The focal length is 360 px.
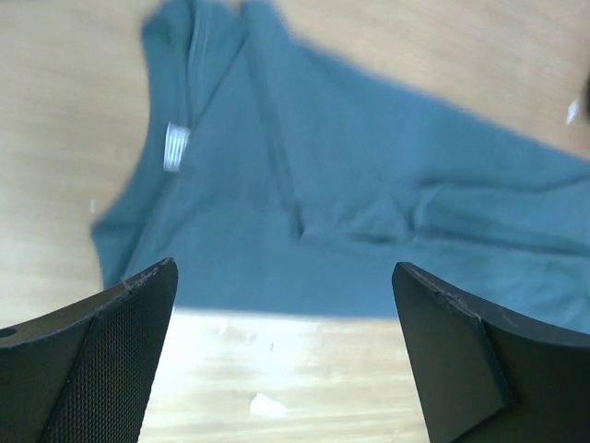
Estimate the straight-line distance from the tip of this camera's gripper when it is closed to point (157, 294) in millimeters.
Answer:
51

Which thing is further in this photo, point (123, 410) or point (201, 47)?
point (201, 47)

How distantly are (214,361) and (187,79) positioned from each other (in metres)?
0.224

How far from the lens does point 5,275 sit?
239 mm

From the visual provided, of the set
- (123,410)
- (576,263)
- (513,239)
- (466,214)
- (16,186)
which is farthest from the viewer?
(576,263)

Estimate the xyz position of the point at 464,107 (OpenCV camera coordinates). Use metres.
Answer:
(0.179, -0.123, 0.382)

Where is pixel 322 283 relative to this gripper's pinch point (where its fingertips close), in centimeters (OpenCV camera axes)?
(2.7, 3.7, 18.1)

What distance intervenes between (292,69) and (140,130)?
134 millimetres

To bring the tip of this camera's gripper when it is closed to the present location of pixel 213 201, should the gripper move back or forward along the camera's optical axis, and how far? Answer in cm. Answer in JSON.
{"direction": "forward", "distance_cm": 13.7}

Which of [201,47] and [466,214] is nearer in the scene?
[201,47]

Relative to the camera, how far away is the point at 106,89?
0.254 meters

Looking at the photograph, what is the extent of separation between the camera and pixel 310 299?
0.327 metres

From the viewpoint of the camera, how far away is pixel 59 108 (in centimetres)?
24.4

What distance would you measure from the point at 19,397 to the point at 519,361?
0.091 meters

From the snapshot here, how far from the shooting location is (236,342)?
0.996ft

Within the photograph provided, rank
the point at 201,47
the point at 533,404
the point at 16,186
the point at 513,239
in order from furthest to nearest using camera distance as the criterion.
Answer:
the point at 513,239, the point at 201,47, the point at 16,186, the point at 533,404

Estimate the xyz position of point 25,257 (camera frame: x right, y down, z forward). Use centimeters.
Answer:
(-18.4, 2.3, 24.3)

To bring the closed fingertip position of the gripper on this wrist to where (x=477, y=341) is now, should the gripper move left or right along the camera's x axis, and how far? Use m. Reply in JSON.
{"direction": "right", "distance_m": 0.046}

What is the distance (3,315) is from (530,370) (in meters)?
0.298

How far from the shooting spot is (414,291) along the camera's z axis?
125 millimetres

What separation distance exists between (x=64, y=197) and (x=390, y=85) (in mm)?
291

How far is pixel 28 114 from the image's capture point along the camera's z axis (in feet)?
0.781

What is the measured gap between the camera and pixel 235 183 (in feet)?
0.962

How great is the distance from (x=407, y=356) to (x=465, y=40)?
0.337 metres

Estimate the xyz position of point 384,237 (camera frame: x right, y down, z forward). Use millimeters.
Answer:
(86, 14, 350)

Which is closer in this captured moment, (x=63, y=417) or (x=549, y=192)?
(x=63, y=417)

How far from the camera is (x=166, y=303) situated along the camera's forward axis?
0.135 meters
